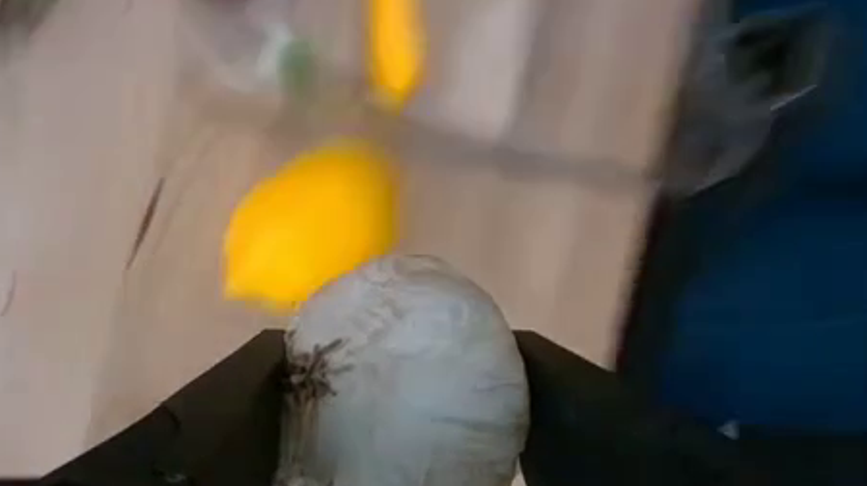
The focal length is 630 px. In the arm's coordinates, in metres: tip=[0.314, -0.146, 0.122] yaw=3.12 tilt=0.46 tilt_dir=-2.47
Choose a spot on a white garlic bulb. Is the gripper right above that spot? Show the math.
White garlic bulb: pixel (406, 402)
Spot straight below the gripper: (401, 362)
Error right in the image ~ -0.011 m
Error up in the image ~ 0.001 m
Image right, in the arm's axes = (cos(yaw), sin(yaw)) = (cos(3.12), sin(3.12)) = (-1.000, 0.022)
Image up, in the arm's axes = (-sin(yaw), cos(yaw)) = (-0.022, -1.000)
Move = error right * image right + error up * image up = -0.011 * (-1.000, 0.022) + 0.001 * (-0.022, -1.000) = (0.011, -0.001) m
Target = tip + move = (0.314, -0.146) + (0.011, -0.001) = (0.325, -0.147) m
Length of the move = sqrt(0.011**2 + (-0.001)**2) = 0.011 m
Lined up (within 0.02 m)? 0.011 < 0.02, so yes
